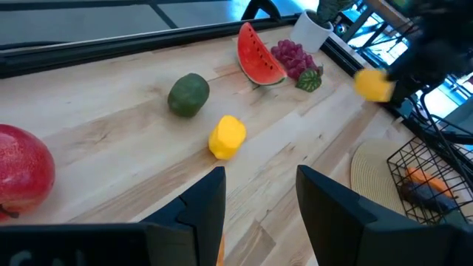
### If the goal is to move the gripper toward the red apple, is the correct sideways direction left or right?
Left

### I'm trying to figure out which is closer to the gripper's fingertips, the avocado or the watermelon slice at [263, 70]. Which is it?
The avocado

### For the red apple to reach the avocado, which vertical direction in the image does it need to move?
Up

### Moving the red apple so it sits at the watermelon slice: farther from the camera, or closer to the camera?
Farther

